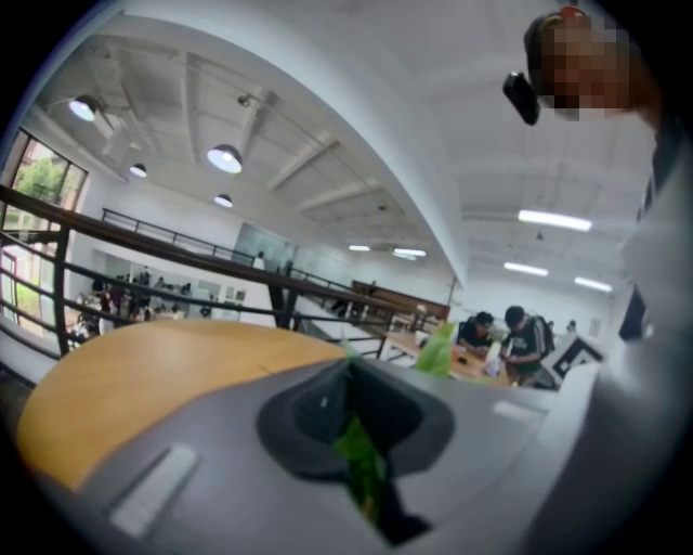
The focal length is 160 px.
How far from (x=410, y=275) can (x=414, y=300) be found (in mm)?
1008

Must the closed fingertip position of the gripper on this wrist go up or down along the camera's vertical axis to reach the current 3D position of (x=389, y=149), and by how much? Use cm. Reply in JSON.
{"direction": "up", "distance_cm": 123.6}

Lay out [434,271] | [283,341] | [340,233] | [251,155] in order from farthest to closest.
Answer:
[340,233], [434,271], [251,155], [283,341]

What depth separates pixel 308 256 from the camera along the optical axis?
7441mm

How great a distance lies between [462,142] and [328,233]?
21.865 ft

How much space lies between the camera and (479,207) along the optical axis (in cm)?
302.3

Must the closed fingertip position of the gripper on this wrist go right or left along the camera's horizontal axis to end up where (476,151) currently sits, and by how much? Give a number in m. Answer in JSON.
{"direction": "right", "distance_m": 2.025}

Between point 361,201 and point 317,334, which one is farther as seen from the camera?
point 317,334

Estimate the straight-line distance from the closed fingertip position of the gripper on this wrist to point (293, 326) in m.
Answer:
5.589

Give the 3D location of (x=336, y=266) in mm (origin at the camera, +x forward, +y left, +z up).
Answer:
(8394, 641, 633)

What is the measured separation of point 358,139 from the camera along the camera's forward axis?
104.2cm

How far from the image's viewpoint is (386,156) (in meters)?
1.227

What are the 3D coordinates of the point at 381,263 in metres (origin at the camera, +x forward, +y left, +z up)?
(7.208, -1.485, 0.645)

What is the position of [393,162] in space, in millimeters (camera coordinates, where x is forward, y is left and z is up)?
(1308, -420, 1087)

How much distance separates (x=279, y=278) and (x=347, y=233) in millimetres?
6888

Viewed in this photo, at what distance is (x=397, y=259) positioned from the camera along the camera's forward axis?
6.768 m

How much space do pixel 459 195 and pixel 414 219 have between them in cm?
211.1

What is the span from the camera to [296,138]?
2843mm

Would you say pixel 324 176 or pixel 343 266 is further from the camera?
pixel 343 266

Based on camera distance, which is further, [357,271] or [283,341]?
[357,271]

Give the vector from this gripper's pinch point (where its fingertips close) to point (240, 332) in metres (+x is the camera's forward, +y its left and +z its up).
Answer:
(0.481, 0.457, -0.172)

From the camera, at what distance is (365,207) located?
4.848m

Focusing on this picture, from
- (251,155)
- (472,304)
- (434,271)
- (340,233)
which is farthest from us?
(340,233)

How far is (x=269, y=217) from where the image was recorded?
5871 mm

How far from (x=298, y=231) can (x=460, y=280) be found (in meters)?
6.434

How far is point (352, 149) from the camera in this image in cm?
116.3

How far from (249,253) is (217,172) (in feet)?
10.452
